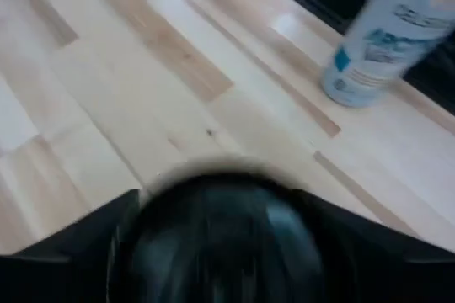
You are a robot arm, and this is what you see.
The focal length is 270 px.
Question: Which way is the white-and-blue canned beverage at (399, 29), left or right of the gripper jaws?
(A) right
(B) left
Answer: A

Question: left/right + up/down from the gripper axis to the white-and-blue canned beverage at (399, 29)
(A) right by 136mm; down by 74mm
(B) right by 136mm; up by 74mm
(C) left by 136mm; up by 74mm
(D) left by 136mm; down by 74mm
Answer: B

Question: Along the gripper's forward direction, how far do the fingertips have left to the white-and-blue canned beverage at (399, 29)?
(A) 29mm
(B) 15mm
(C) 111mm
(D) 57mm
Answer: C

